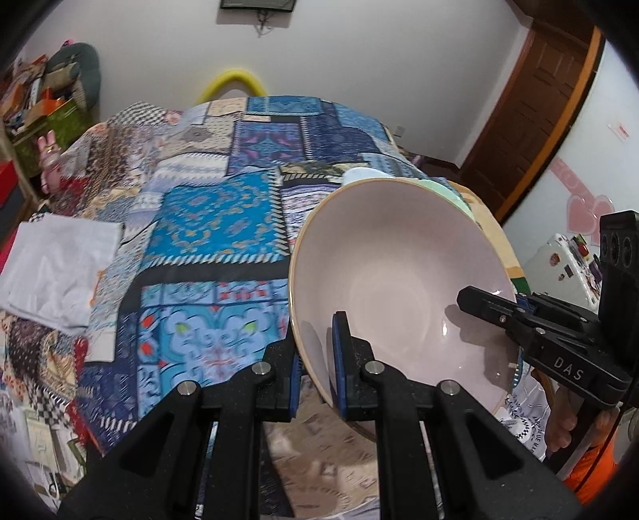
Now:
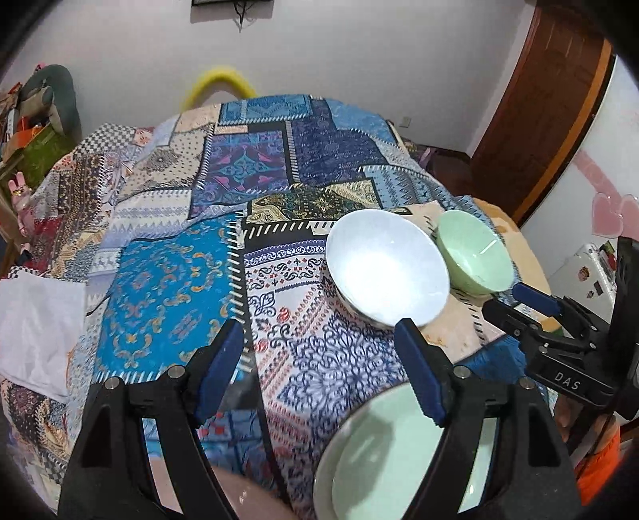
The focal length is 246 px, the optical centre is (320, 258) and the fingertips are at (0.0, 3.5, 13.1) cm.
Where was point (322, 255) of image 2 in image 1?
[337, 192]
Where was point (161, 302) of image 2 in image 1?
[218, 211]
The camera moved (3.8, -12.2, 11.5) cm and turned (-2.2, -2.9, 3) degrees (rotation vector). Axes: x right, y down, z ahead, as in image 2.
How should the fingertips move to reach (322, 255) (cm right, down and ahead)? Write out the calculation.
Same point in image 1: (337, 192)
Lens distortion: small
With the camera's turn undone = (337, 192) rotated by (2.2, 2.9, -3) degrees = (346, 180)
Shift in y = 180 - 255 = -75 px
Pixels from centre = 180 - 258 = -78 px
Depth = (focal length * move down - pixels from centre * move ahead) / shift = (246 * (-12.2) - (-78) * 11.5) / (-75) = (-3001.2 - (-897)) / (-75) = -2104.2 / (-75) = 28.1 cm
Right of the camera = (x - centre x) * depth / focal length = (322 - 320) * 28.1 / 246 = 0.2 cm
Down from the camera = (y - centre y) * depth / focal length = (255 - 258) * 28.1 / 246 = -0.3 cm
Offset = (right, down, depth) - fingertips = (0.2, -0.3, 28.1) - (0.0, 3.5, 13.1) = (0.2, -3.8, 15.0) cm
Is that point where the fingertips would close? no
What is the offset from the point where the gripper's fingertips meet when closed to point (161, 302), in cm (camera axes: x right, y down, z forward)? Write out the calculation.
Same point in image 1: (218, 211)
Lens distortion: too large to triangulate
Estimated depth: about 22.8 cm
Right of the camera: about -17.6 cm
Down from the camera: about 4.8 cm
Offset = (right, down, depth) - fingertips = (-17.6, 4.8, 22.8) - (0.0, 3.5, 13.1) = (-17.6, 1.3, 9.7) cm
Is that point where the fingertips would close? no
